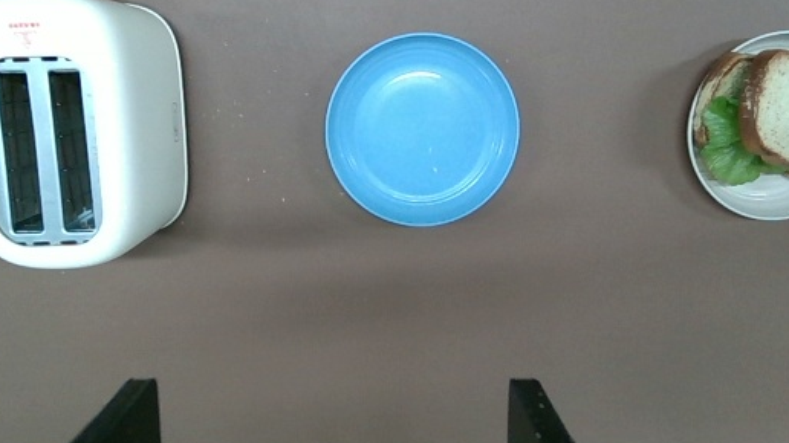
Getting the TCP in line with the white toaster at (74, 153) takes 0.240 m left and 0.044 m up.
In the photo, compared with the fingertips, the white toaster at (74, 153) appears higher.
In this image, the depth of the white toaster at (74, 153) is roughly 0.492 m.
